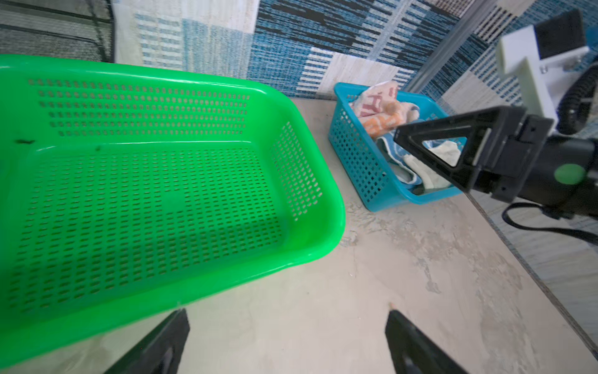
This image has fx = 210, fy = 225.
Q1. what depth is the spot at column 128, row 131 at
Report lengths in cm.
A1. It's about 29.3 centimetres away.

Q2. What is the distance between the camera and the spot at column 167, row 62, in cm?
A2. Maybe 40.0 centimetres.

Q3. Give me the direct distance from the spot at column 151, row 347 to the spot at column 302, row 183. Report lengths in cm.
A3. Roughly 24.6 centimetres in a straight line.

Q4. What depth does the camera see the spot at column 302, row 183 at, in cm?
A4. Close to 30.1 centimetres.

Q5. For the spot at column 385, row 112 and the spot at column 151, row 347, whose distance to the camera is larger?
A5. The spot at column 385, row 112, I'd say.

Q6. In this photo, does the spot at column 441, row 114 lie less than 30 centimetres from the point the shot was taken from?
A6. no

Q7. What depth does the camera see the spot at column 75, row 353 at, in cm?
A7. Maybe 18.5 centimetres.

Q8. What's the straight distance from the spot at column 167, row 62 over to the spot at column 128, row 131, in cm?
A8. Approximately 18.2 centimetres.

